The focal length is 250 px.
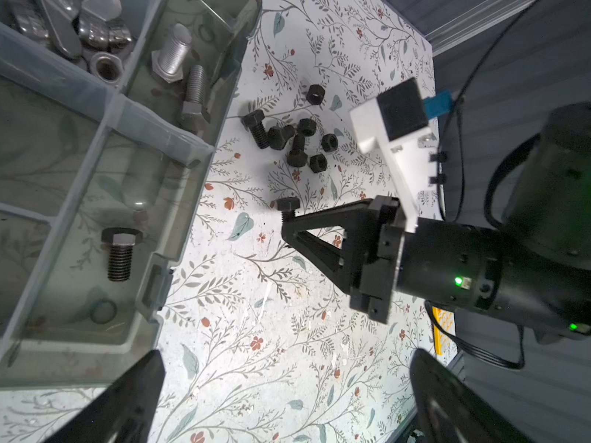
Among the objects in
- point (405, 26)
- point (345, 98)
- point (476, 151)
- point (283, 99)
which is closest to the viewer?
point (283, 99)

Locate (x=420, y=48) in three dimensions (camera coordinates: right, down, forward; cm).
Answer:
(27.7, -35.8, 56.2)

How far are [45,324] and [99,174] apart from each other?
0.321ft

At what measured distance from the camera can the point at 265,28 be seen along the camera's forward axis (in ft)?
0.929

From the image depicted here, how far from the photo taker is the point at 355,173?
386 millimetres

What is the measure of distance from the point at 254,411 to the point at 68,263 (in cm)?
21.1

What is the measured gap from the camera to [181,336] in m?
0.209

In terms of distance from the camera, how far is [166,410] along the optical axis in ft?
0.651

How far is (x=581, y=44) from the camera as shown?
0.472 meters

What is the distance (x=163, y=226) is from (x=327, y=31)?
0.336m

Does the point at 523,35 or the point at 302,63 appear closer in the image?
the point at 302,63

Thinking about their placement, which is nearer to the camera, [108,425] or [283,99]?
[108,425]

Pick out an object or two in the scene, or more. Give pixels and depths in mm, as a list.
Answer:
- black screw (119,253): 168 mm

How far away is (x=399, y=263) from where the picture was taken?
179 mm

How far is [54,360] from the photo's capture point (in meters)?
0.155

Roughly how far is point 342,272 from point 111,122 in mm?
189

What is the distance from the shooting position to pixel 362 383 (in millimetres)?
372

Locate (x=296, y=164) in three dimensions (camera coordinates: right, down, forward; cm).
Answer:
(0.1, -6.3, 29.4)
